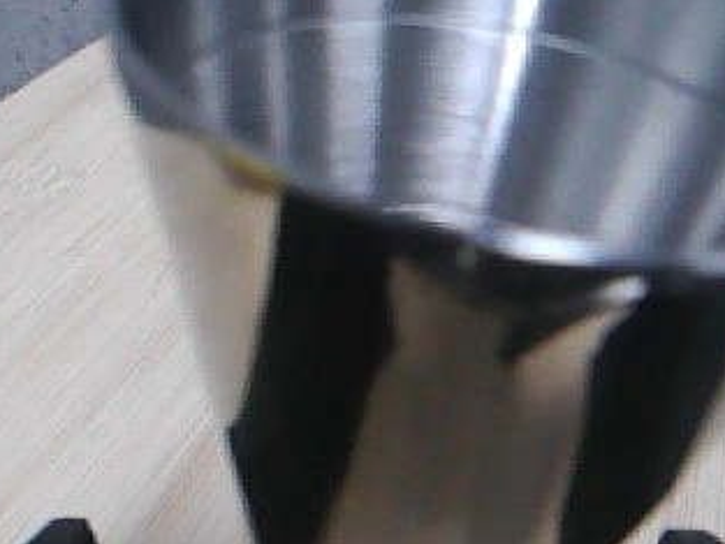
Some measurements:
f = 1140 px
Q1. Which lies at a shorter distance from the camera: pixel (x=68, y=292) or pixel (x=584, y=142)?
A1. It's pixel (x=584, y=142).

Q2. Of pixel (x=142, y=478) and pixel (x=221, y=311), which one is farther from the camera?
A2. I'd go with pixel (x=142, y=478).

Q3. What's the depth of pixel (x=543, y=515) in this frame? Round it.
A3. Somewhere near 7 centimetres.

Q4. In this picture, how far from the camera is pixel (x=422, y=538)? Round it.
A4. Estimated at 7 centimetres.

